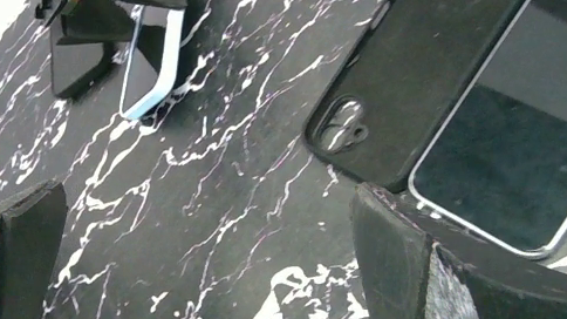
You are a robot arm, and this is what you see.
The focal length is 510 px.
1. Left or right of the claw is the bare phone located at (560,103)?
A: left B: right
B
2. Determine if the black empty case located at (425,62) is positioned left of the end effector.
A: Yes B: No
B
3. How far forward along the gripper's axis does the bare phone located at (560,103) sit relative to the gripper's fingertips?
A: 3.8 cm B: 17.5 cm C: 8.2 cm
C
4. Measured only along the gripper's pointing direction, how far away from the fingertips is the black empty case located at (425,62)?
A: 28.0 cm B: 58.4 cm C: 13.4 cm D: 6.4 cm
C
